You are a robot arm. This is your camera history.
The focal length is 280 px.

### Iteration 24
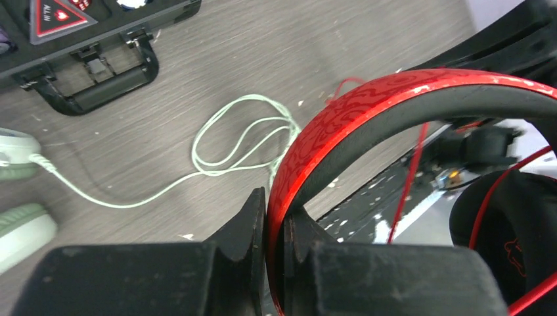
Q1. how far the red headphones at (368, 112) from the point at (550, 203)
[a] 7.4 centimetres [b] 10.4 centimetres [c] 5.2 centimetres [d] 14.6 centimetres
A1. b

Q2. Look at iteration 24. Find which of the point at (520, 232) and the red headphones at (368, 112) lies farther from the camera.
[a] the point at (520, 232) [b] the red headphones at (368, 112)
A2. a


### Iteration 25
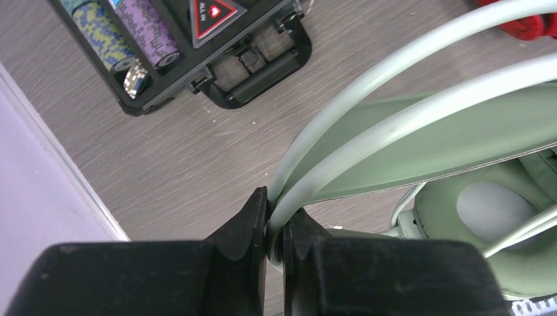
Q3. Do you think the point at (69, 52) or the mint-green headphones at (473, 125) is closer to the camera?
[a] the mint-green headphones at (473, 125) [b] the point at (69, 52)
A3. a


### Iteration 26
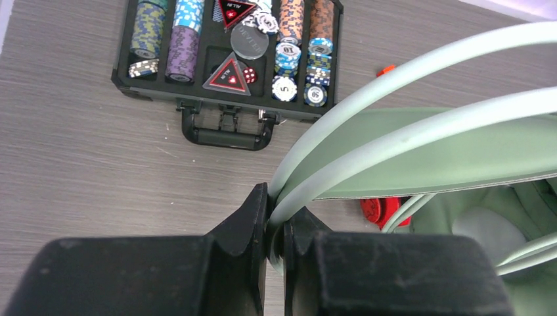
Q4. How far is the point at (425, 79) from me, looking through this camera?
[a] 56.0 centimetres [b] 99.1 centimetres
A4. a

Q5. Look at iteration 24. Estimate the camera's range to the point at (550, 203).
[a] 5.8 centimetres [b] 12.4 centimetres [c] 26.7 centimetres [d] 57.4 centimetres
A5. b

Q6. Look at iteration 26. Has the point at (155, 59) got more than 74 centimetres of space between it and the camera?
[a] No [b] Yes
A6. a

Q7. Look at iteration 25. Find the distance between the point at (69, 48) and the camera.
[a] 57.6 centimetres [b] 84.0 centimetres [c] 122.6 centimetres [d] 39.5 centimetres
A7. d

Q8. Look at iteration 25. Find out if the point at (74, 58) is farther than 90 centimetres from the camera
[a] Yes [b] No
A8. b

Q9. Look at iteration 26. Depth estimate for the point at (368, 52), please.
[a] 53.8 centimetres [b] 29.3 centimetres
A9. a

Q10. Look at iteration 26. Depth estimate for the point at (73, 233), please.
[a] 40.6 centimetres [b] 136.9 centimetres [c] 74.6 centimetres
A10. a

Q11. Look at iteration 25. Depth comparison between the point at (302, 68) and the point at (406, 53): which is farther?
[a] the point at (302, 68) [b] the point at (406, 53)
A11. a

